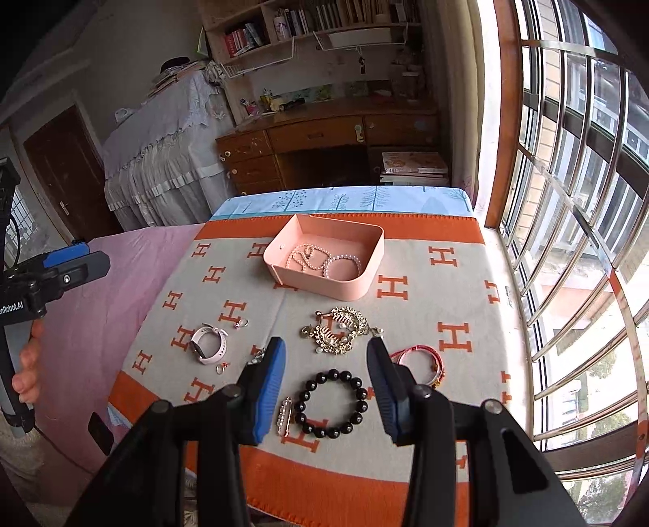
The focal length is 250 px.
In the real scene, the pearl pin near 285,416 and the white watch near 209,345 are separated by 18 centimeters, point to point.
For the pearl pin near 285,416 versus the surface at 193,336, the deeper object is the surface at 193,336.
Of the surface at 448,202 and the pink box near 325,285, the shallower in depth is the pink box near 325,285.
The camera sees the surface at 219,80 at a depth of 101 centimeters.
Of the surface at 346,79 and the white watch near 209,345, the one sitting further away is the surface at 346,79.
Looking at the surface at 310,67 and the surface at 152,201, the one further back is the surface at 152,201.
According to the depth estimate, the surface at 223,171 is 138 centimeters from the camera.
